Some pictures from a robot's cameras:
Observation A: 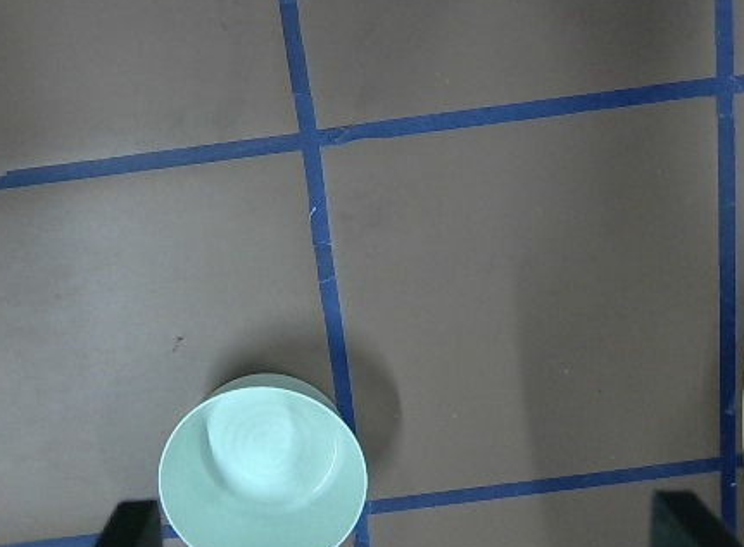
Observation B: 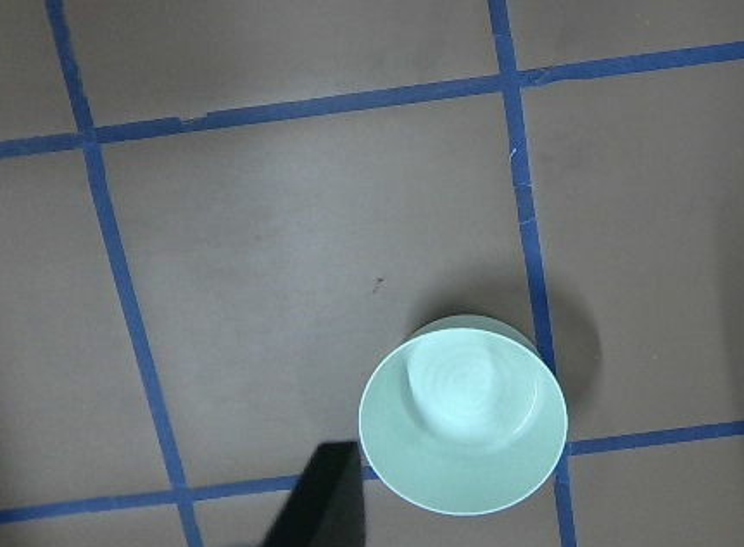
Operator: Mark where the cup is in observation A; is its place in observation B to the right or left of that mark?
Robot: Right.
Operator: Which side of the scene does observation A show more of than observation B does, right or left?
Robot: Right.
